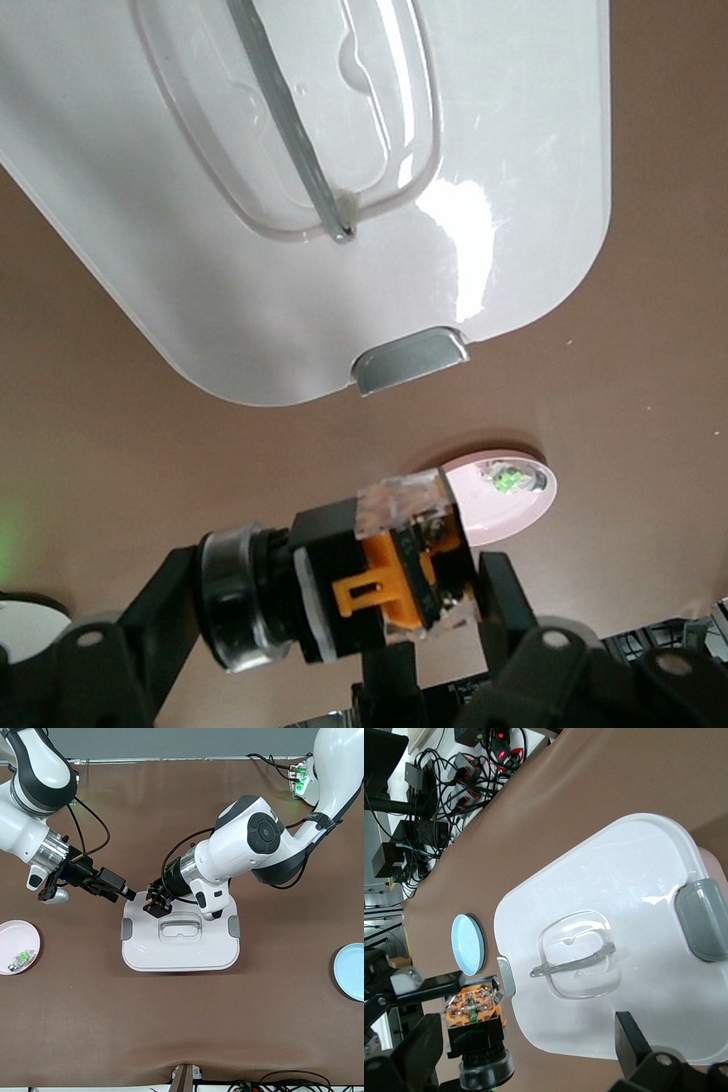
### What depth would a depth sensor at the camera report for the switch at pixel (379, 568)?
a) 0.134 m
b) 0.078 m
a

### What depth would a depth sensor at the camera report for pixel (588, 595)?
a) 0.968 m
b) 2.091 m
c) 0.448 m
a

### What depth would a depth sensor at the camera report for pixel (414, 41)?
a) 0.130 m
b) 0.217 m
b

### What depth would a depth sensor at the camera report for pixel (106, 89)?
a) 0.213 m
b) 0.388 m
a

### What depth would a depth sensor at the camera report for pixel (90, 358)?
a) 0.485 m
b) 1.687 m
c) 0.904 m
a

